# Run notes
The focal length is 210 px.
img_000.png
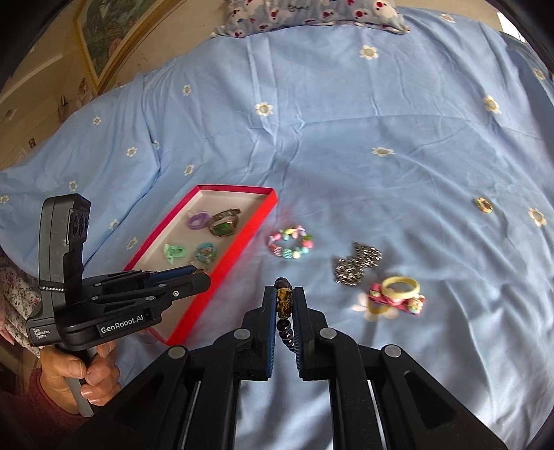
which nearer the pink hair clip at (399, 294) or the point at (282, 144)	the pink hair clip at (399, 294)
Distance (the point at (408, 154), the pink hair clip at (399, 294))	0.296 m
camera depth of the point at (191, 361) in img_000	0.062 m
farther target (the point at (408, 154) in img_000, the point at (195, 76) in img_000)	the point at (195, 76) in img_000
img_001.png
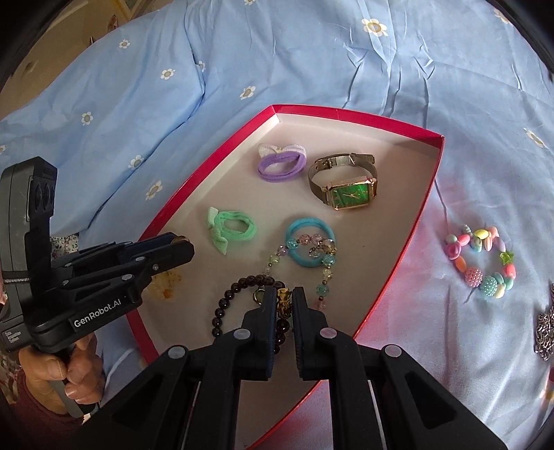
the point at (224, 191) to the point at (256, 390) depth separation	0.110 m
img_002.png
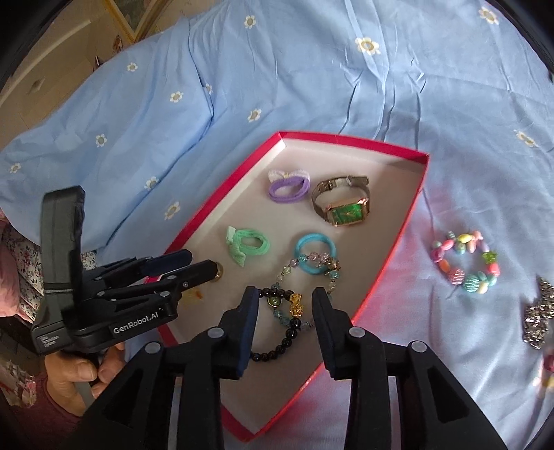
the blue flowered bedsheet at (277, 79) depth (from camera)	0.412 m
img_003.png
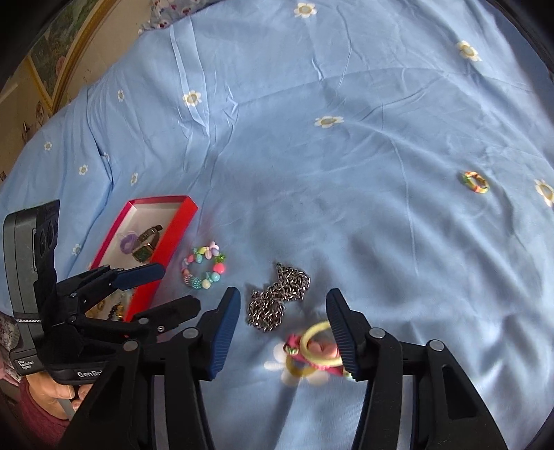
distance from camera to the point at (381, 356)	0.062 m
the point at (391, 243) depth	0.148 m
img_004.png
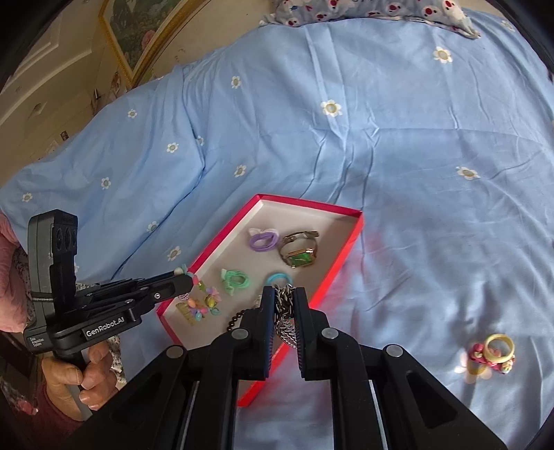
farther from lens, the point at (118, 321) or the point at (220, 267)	the point at (220, 267)
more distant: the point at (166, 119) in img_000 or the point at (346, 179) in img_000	the point at (166, 119) in img_000
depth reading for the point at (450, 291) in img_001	0.099 m
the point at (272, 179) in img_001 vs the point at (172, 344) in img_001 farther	the point at (272, 179) in img_001
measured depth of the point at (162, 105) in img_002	0.538 m
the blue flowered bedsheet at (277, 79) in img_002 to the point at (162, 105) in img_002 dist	0.418 m
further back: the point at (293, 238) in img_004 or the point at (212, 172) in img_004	the point at (212, 172) in img_004
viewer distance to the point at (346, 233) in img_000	0.271 m
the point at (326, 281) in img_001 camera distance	0.131 m
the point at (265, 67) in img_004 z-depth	0.439 m
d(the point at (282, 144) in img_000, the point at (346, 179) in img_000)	0.243 m
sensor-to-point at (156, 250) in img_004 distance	0.524 m
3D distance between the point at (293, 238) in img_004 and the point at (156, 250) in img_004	0.424 m
